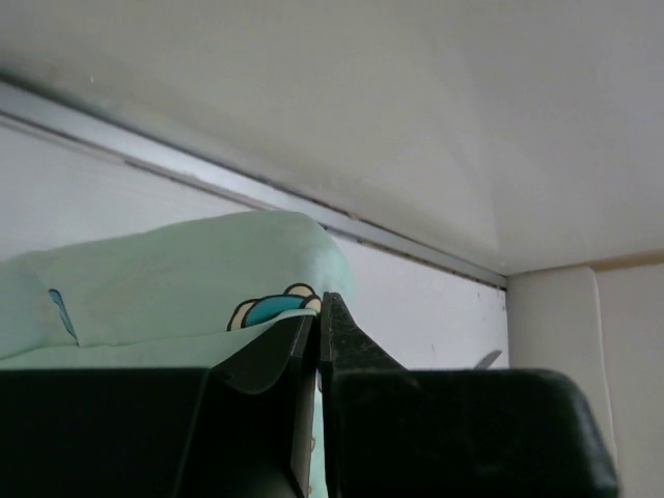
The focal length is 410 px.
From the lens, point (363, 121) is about 31 centimetres away.
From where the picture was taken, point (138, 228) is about 31 centimetres away.
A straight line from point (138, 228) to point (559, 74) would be 31 centimetres long.
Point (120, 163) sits 31 centimetres from the camera.
